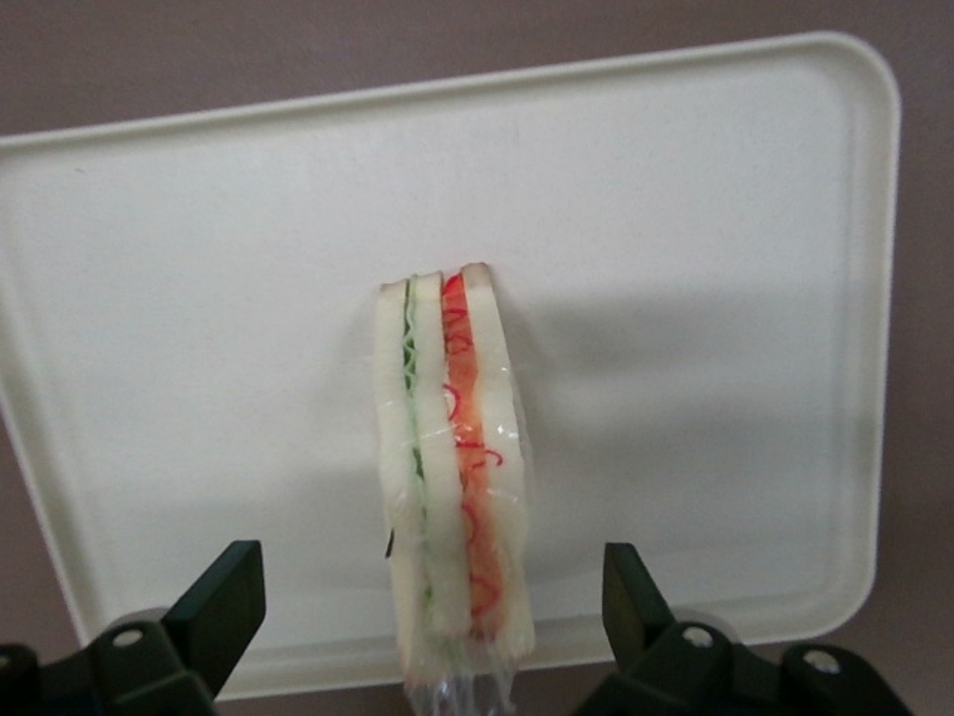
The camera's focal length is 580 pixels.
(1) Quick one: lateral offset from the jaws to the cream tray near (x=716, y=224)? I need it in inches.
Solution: 4.3 inches right
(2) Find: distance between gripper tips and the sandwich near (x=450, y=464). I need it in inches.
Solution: 1.4 inches
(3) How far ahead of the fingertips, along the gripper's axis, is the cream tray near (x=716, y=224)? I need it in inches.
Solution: 3.6 inches
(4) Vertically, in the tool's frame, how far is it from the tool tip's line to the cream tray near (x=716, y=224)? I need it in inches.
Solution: 3.8 inches up
